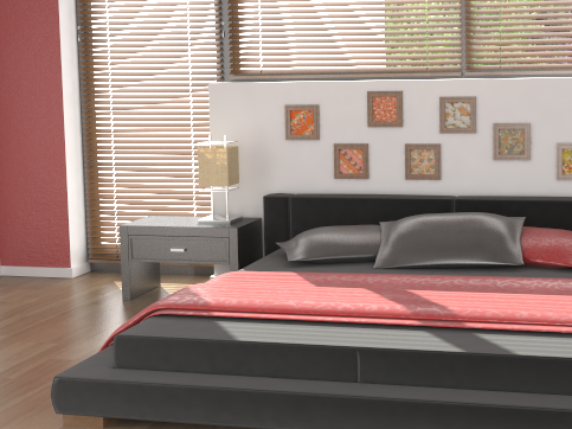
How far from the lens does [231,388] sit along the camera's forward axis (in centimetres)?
363

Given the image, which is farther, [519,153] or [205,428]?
[519,153]

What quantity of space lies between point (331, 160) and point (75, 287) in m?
1.74

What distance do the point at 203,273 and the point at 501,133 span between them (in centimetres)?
212

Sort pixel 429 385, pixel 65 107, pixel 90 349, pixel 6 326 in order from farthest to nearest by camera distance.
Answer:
pixel 65 107, pixel 6 326, pixel 90 349, pixel 429 385

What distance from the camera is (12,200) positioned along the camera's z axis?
22.1ft

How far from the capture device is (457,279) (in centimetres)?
454

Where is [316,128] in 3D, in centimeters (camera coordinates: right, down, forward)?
(18, -49, 595)

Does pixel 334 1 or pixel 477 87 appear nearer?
pixel 477 87

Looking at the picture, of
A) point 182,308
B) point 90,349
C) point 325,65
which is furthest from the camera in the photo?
point 325,65

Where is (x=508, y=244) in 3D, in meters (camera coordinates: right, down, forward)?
(1.06, 0.14, 4.96)

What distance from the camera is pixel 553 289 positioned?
4.32 m

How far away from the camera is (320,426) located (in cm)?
354

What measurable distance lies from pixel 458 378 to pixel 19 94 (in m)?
4.04

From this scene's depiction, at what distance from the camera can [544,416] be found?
330 centimetres

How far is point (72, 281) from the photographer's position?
6.56 meters

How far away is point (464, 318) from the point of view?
385 cm

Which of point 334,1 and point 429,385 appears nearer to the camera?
point 429,385

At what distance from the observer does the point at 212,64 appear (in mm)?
6412

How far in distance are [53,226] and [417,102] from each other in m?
2.46

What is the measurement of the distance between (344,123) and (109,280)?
1.81m

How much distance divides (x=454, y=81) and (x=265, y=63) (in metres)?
1.25

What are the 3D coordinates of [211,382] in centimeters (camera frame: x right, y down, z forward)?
(-26, 58, 370)
